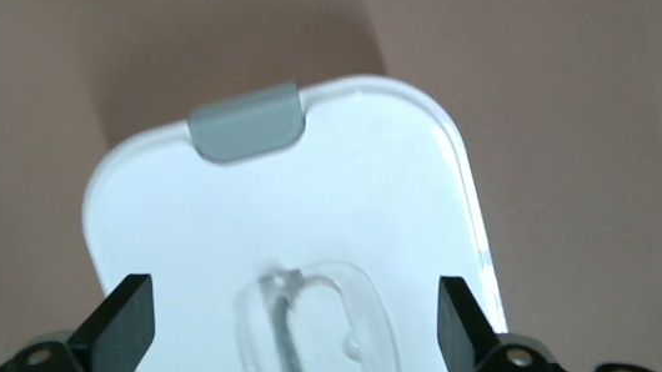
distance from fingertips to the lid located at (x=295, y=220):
125 mm
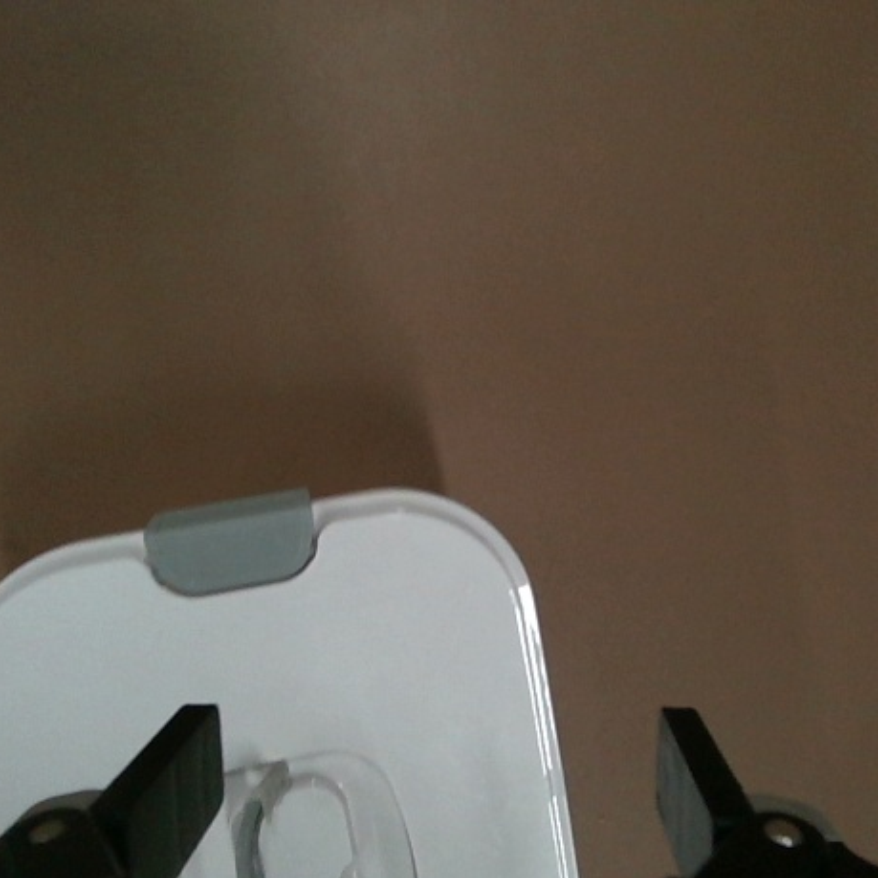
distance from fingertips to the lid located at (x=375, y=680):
153 mm
